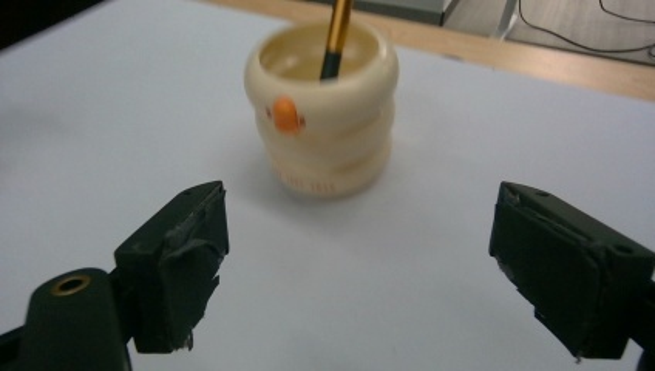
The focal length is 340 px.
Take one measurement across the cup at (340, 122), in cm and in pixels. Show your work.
Actual size ~ 12.6 cm
Edges: (293, 27), (370, 182)
Apparent size = sqrt((370 - 293)**2 + (182 - 27)**2) = 173 px
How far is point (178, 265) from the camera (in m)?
0.070
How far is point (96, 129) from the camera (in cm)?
34.5
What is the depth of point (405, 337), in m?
0.199
